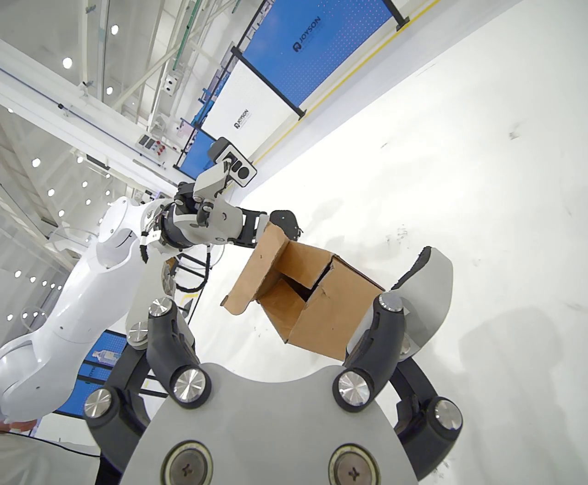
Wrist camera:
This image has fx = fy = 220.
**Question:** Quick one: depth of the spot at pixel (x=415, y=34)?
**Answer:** 1.67m

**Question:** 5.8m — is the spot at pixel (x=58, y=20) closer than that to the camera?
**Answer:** yes

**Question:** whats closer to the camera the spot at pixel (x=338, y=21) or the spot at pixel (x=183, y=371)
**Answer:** the spot at pixel (x=183, y=371)

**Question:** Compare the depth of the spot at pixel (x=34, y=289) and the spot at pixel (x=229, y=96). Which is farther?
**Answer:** the spot at pixel (x=34, y=289)

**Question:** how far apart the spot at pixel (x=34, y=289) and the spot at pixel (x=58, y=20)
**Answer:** 4.75m

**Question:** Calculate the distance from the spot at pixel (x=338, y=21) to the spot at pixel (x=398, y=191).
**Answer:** 2.64m

